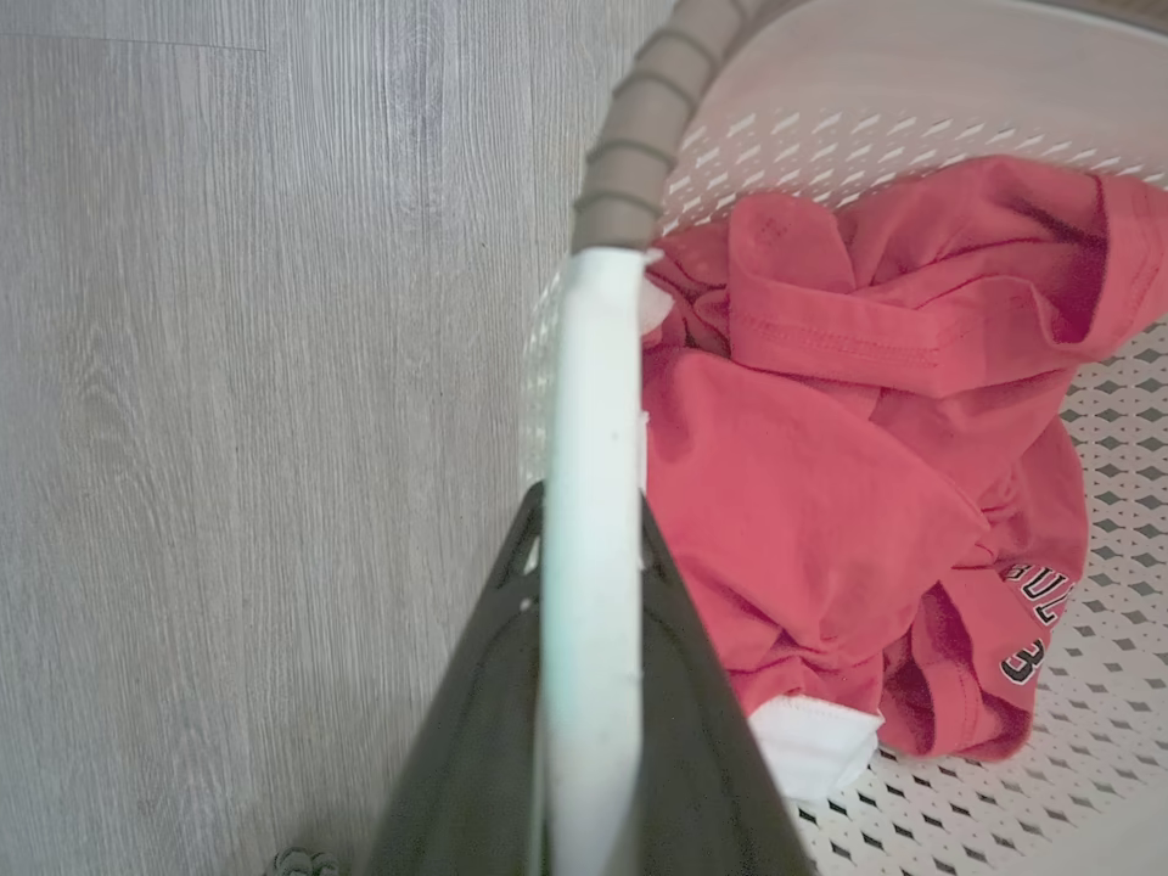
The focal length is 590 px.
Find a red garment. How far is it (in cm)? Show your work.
Position in the image: (882, 330)
Endpoints: (837, 702), (972, 161)
Size in the image = √((972 - 837)² + (702 - 161)²) = 558 px
True size ≈ 17.1 cm
Distance from the camera = focal length · true size / size in the image = 590 · 17.1 / 558 = 18.1 cm
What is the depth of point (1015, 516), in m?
0.233
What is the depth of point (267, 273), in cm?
40.2
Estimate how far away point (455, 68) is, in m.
0.430
